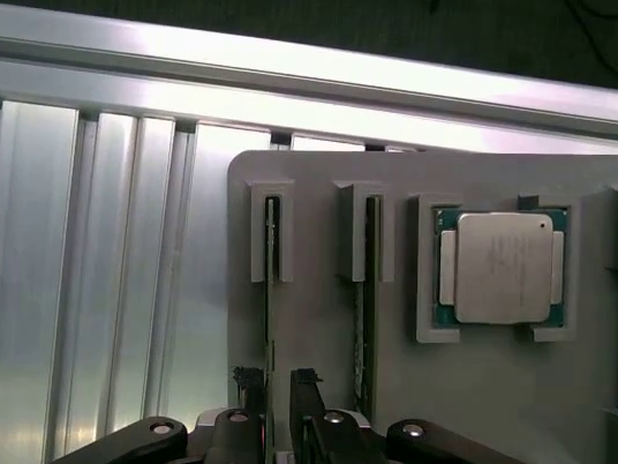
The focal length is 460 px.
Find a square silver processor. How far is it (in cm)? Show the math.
Position in the image: (504, 248)
Edge pixels: (502, 324), (505, 213)
Size in the image = √((505 − 502)² + (324 − 213)²) = 111 px
Actual size ≈ 4.3 cm
Depth = focal length × actual size ÷ size in the image = 460 × 4.3 ÷ 111 = 17.8 cm
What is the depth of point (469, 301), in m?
0.17
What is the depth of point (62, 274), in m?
0.19
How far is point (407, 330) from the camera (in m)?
0.19
